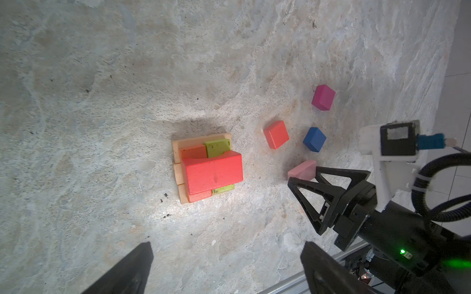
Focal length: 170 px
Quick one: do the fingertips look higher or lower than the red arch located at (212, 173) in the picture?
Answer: lower
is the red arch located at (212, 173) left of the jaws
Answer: yes
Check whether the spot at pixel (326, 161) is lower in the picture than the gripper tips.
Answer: no
